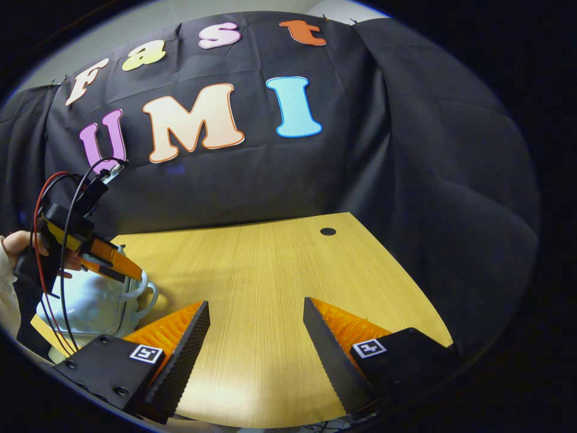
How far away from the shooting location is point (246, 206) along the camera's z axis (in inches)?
28.64

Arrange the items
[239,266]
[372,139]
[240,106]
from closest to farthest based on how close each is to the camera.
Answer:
[239,266] < [240,106] < [372,139]

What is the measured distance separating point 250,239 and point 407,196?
675mm

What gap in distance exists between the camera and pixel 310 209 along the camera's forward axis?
2.544ft

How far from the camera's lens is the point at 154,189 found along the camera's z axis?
63.2 cm

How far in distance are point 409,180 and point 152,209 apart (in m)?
1.084

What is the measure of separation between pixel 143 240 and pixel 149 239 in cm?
3.2

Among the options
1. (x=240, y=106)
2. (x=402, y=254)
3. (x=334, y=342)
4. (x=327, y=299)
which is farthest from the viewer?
(x=402, y=254)

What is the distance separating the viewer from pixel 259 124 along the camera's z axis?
608 millimetres

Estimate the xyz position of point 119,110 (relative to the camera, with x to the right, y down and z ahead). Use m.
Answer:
(-0.652, -0.519, 0.443)

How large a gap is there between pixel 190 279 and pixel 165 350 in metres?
0.445

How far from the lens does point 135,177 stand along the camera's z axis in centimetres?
59.3

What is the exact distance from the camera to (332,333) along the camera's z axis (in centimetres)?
9.3

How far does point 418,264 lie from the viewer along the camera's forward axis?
0.710 m

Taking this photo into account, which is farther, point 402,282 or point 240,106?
point 240,106

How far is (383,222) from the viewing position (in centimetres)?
84.4

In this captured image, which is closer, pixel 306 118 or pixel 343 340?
pixel 343 340

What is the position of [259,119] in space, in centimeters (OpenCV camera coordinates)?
(-8.5, -38.9, 60.1)

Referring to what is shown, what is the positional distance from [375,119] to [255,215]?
2.238 ft

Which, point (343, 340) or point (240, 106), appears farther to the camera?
point (240, 106)

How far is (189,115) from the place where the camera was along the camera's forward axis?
0.544 m

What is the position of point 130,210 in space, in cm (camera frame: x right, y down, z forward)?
(-69.0, -4.0, 64.6)

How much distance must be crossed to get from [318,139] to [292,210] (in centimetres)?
33.0
